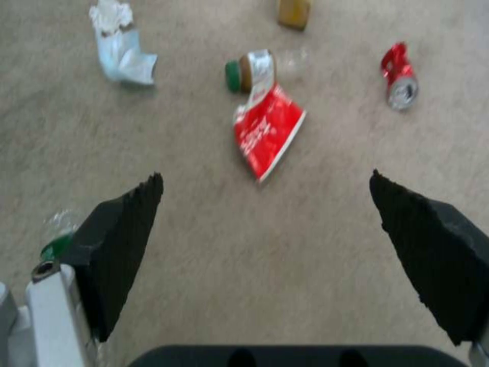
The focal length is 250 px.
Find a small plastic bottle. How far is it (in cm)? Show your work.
Pixel: (286, 64)
Edge pixels: (226, 79), (307, 53)
Size in pixels = √((307 - 226)² + (79 - 53)²) = 85 px
Actual size ≈ 17.9 cm
Depth = focal length × actual size / size in pixels = 250 × 17.9 / 85 = 52.6 cm
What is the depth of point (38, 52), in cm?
49.0
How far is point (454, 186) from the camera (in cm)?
45.1
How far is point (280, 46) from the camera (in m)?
0.594
